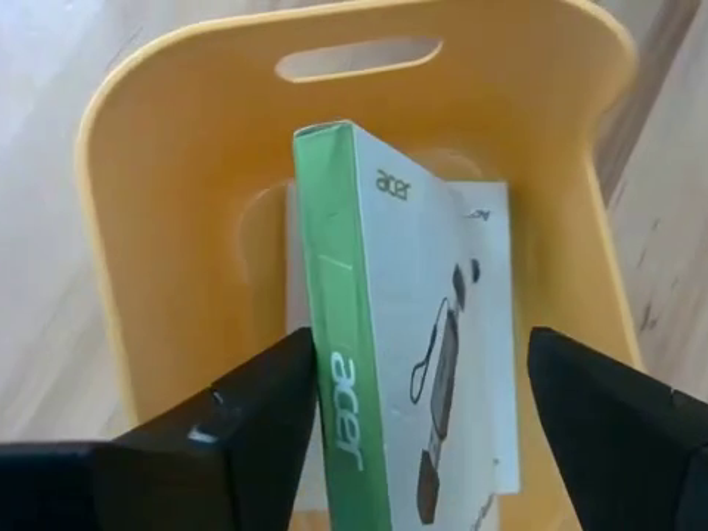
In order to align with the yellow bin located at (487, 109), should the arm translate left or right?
right

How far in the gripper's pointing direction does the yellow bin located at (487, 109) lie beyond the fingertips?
8.0 centimeters

